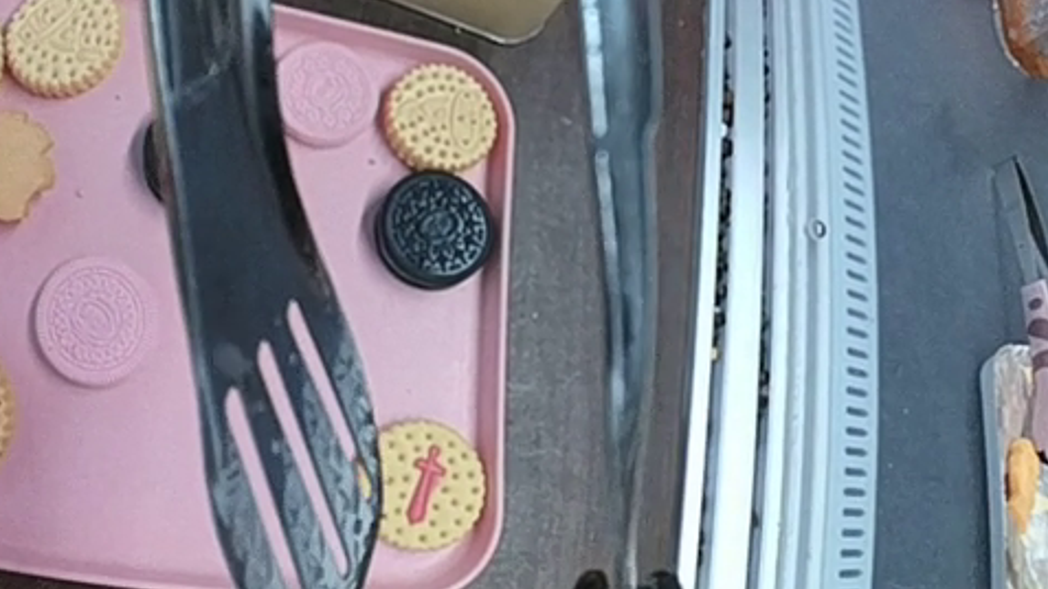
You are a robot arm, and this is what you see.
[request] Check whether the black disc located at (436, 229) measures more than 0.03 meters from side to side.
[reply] Yes
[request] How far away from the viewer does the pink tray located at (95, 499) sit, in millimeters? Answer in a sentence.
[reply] The depth of the pink tray located at (95, 499) is 192 millimeters.
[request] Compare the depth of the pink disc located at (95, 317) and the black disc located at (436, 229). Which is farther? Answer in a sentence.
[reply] Of the pair the pink disc located at (95, 317) and the black disc located at (436, 229), the one farther out is the black disc.
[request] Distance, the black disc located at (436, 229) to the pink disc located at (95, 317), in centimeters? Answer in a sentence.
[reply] The black disc located at (436, 229) and the pink disc located at (95, 317) sit about 13.1 centimeters from each other.
